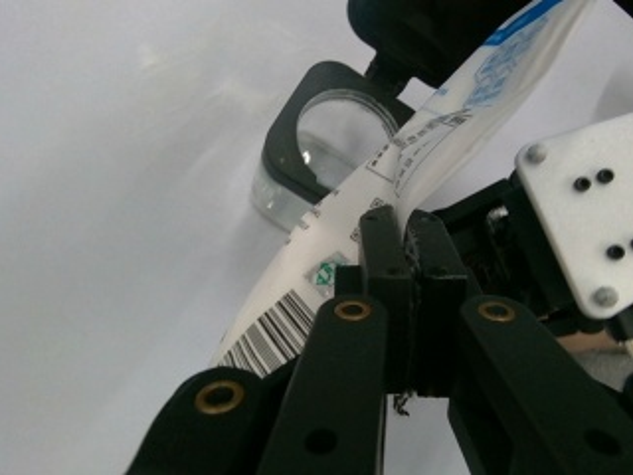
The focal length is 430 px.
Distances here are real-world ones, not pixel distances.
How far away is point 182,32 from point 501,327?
0.302m

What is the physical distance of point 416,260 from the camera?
0.090 m

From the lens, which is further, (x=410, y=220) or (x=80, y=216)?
(x=80, y=216)

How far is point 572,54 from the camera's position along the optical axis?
1.270ft

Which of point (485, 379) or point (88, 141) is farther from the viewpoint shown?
point (88, 141)

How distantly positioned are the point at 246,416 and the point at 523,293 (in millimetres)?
140

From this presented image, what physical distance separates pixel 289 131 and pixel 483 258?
10.9cm

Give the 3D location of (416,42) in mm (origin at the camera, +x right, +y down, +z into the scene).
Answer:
(50, -97, 209)

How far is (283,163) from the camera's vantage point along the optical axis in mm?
207

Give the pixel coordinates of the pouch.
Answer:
(400, 157)

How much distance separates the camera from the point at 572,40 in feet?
1.285

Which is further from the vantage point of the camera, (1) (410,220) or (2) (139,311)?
(2) (139,311)

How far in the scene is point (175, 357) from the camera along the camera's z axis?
0.253m

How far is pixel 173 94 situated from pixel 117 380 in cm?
17.8

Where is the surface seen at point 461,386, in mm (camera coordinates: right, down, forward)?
(27, 28, 77)

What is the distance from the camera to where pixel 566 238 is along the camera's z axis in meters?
0.118

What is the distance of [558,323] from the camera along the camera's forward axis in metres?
0.163

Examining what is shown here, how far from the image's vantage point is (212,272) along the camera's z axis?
0.881ft
